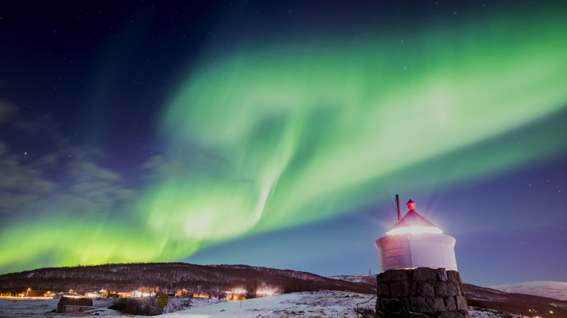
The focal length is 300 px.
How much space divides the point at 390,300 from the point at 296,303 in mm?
31826

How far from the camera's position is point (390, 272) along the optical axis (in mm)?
8539

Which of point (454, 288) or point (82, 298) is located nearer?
point (454, 288)

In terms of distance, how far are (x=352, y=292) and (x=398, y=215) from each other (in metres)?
42.5

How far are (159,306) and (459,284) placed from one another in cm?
5329

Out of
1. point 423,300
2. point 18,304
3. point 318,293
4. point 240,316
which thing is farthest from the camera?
point 18,304

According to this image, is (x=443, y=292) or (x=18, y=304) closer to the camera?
(x=443, y=292)

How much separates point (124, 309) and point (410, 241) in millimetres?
55631

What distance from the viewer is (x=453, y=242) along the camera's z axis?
8.68 meters

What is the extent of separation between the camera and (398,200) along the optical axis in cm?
1069

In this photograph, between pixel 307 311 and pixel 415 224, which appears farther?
pixel 307 311

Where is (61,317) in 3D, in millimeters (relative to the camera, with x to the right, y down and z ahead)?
(-26309, 18717, 36000)

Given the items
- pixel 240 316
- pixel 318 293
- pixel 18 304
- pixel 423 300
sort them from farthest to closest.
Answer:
1. pixel 18 304
2. pixel 318 293
3. pixel 240 316
4. pixel 423 300

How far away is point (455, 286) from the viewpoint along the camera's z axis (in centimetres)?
805

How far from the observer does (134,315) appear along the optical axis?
40375 millimetres

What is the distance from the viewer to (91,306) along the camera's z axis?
51062 mm

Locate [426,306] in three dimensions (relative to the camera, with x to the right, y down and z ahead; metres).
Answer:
(3.59, 3.71, 7.65)

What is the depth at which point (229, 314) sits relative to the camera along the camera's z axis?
30375 mm

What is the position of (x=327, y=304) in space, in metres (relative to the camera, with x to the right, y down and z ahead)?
(5.07, 16.81, 35.12)

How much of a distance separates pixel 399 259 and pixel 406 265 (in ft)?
0.76

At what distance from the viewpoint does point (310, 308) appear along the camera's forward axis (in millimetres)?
31797

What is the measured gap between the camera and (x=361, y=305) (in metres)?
33.2

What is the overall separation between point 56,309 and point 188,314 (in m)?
29.3
